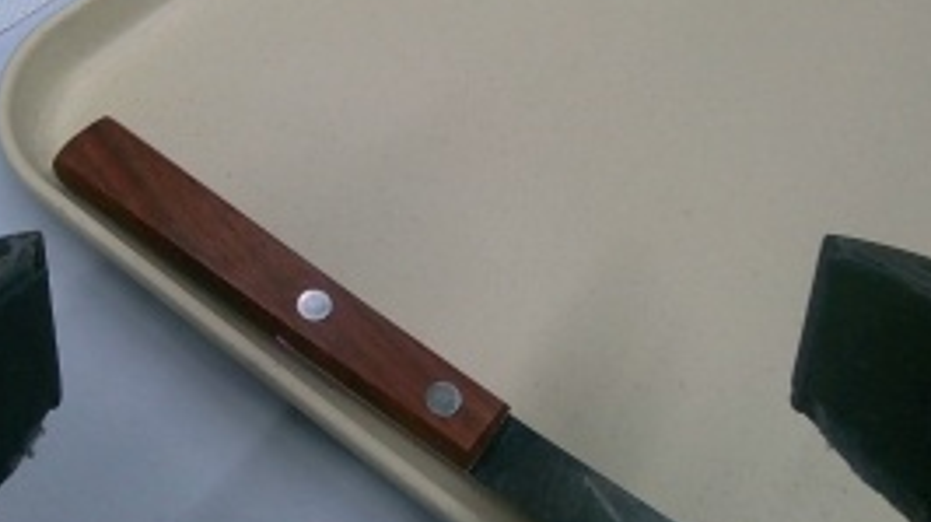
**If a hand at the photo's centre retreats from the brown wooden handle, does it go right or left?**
right

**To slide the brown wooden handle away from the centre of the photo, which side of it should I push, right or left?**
right

